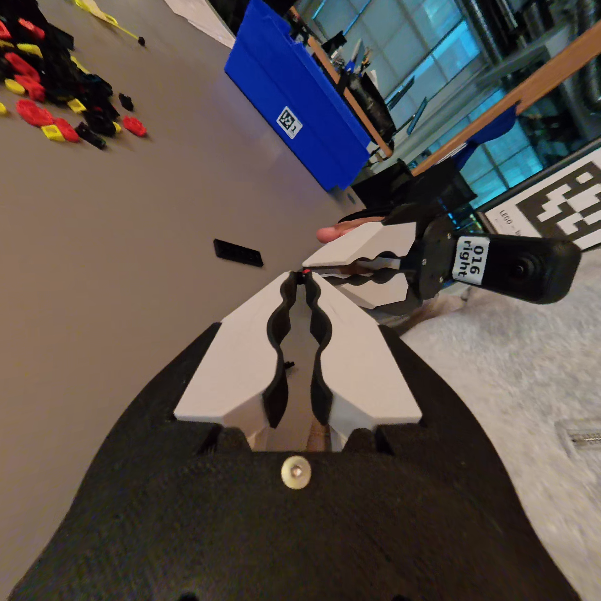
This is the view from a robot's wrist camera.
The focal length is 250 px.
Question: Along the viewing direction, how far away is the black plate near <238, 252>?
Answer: 22.6 cm

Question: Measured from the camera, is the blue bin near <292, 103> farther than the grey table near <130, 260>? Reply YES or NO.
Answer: YES

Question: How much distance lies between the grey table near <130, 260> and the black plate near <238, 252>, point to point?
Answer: 8.7 cm

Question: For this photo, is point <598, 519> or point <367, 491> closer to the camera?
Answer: point <367, 491>

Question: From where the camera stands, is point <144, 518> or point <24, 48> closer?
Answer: point <144, 518>

